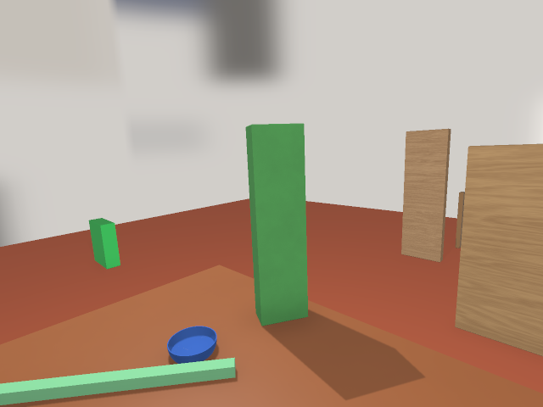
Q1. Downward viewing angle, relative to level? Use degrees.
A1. 10

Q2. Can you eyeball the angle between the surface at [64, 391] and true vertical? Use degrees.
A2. 1

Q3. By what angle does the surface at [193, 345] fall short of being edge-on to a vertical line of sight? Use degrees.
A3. 90

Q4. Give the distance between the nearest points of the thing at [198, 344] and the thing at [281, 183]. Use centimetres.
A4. 5.6

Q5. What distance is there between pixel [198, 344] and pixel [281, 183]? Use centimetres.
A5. 19.7

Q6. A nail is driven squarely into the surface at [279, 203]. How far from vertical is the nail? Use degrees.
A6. 90

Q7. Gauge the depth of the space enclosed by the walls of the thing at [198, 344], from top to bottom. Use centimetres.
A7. 0.9

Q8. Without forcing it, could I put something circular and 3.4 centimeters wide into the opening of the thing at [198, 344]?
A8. Yes

